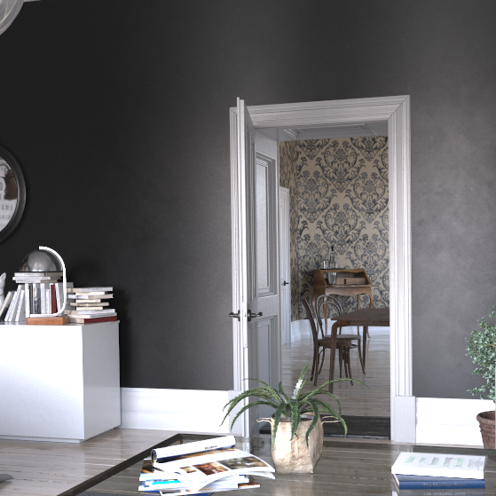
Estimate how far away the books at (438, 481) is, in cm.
272.1
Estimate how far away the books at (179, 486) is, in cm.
266.2
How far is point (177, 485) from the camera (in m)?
2.65
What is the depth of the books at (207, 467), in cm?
266.0
